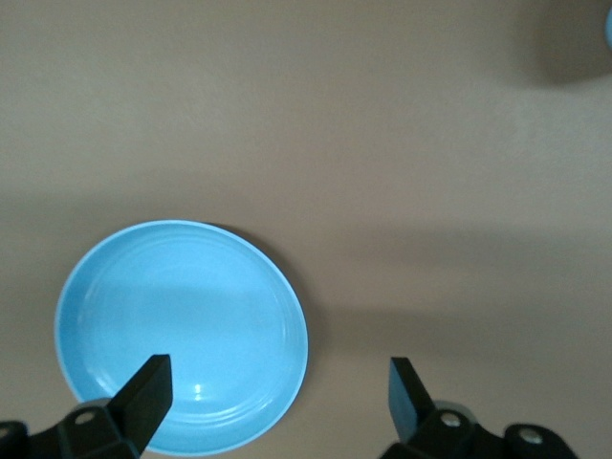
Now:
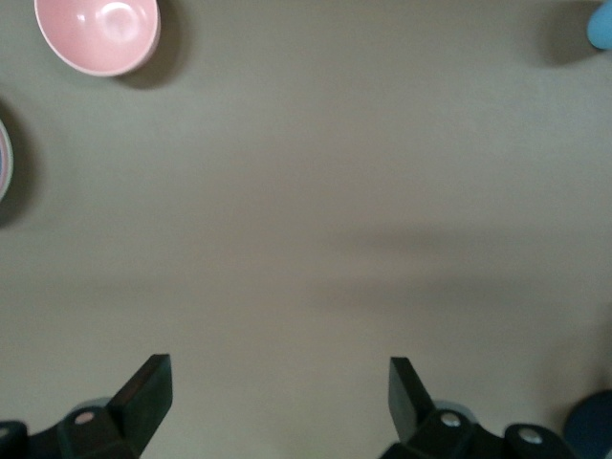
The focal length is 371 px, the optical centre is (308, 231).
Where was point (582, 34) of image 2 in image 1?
[601, 36]
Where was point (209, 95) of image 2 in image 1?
out of view
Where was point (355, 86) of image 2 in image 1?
[191, 103]
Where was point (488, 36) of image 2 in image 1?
[427, 28]
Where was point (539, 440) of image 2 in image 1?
on the gripper
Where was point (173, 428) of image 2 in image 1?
out of view
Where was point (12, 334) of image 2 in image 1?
out of view
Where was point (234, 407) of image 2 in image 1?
out of view
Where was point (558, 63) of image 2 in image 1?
[553, 83]
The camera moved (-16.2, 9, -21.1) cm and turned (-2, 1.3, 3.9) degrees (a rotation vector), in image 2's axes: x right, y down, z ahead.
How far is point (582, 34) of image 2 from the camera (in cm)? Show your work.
Match in image 1: (601, 36)
Lens distortion: small
With the camera's turn undone = (601, 36) rotated by (2, -1.3, -3.9) degrees = (579, 3)
Parallax in y = 3 - 34 = -31 px
Pixels from centre = 3 - 231 = -228 px
Depth = (focal length * move down - pixels from centre * move ahead) / parallax = (371 * 9 - (-228) * (-21.1)) / (-31) = (3339 - 4810.8) / (-31) = -1471.8 / (-31) = 47.5 cm
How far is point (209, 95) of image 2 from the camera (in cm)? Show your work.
Match in image 1: out of view, so can't triangulate
Estimated depth: about 48.5 cm
